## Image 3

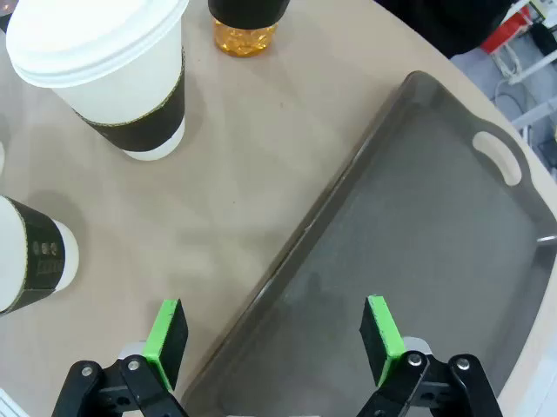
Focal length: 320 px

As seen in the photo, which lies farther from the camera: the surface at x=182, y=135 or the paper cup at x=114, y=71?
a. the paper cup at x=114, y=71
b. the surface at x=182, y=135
b
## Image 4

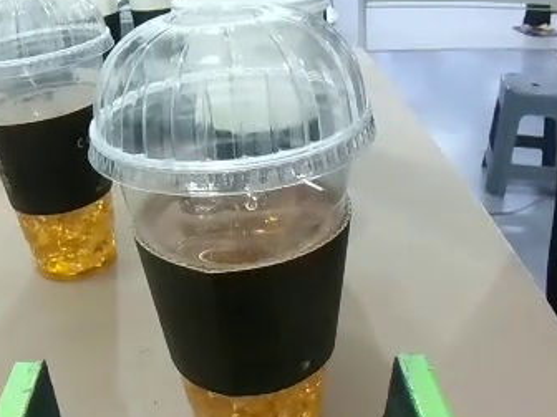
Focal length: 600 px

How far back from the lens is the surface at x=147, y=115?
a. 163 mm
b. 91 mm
a
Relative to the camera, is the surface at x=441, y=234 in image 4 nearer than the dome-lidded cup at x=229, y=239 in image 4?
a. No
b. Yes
a
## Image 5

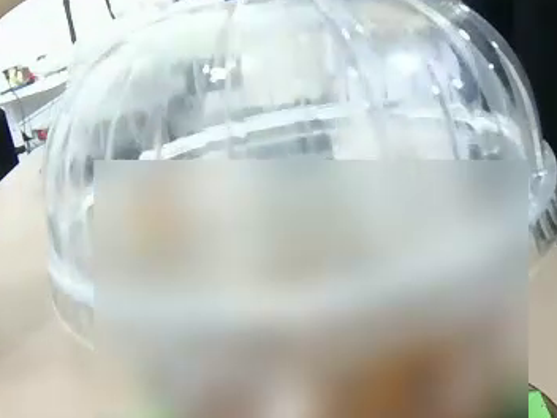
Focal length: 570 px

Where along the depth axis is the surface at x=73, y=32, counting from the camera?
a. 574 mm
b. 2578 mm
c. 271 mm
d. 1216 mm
b
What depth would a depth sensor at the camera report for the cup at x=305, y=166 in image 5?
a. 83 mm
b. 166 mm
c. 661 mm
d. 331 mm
a
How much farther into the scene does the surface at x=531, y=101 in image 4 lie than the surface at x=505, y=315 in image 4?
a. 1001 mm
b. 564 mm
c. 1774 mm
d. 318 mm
c
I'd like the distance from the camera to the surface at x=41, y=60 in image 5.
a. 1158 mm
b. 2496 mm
b
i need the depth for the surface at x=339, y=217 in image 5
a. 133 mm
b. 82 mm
b
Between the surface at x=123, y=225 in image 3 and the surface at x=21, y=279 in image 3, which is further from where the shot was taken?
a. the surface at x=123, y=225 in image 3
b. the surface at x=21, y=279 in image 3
a
